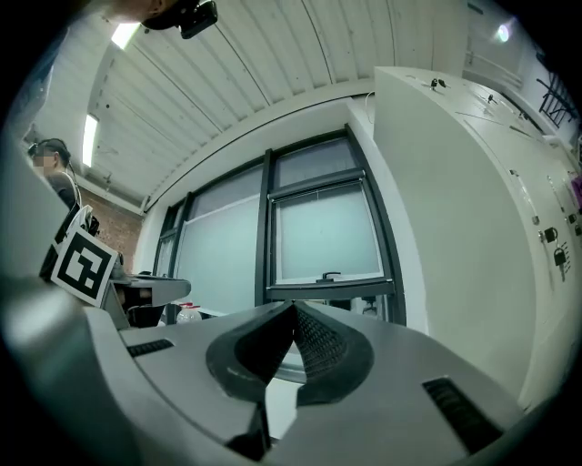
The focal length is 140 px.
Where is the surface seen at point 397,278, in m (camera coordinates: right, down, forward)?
(0.576, 0.247, 0.634)

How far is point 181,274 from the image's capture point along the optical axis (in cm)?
149.3

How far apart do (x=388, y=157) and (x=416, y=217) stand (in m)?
0.334

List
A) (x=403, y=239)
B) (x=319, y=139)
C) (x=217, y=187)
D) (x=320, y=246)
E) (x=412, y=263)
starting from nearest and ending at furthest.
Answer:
(x=412, y=263)
(x=403, y=239)
(x=320, y=246)
(x=319, y=139)
(x=217, y=187)

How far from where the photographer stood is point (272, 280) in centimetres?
97.1

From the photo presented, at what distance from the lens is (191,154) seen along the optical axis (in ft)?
5.292

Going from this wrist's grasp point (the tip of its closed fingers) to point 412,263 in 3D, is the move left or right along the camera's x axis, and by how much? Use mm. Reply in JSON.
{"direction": "right", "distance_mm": 534}

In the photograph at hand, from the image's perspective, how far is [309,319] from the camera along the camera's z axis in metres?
0.086

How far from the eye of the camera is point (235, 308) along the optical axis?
1.038 metres

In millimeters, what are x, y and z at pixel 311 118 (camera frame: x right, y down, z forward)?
(178, -1165, 1147)

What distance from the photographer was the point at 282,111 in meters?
1.168

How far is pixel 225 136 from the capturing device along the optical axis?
55.68 inches

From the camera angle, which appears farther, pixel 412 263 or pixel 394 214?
pixel 394 214

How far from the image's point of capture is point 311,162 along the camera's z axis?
1.360m

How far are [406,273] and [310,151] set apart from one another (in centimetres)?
147.2

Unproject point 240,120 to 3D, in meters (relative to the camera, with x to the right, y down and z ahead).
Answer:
(-0.651, -1.378, 1.331)

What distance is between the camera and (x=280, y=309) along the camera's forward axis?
0.306 ft

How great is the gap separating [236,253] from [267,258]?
0.402 m

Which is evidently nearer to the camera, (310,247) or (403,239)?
(403,239)

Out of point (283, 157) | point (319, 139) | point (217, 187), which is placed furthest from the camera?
point (217, 187)

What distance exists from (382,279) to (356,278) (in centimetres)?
15.8

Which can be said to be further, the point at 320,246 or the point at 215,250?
the point at 215,250

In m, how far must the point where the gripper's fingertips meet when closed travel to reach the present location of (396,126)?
0.663

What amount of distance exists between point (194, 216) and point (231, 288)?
1.437 meters

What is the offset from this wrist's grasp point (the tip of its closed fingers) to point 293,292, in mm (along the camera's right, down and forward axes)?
(3, 340, 763)

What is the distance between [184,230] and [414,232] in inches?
100.39

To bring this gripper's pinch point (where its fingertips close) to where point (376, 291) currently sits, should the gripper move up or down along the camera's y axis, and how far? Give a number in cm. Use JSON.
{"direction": "down", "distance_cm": 28.4}
